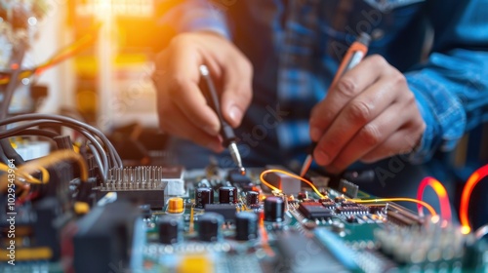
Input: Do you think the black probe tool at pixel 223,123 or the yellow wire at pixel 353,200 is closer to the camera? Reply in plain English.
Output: Measured from the camera, the closer of the black probe tool at pixel 223,123 and the yellow wire at pixel 353,200 is the yellow wire.
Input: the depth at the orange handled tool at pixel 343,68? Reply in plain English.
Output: The estimated depth of the orange handled tool at pixel 343,68 from the camera is 50.4 centimeters.
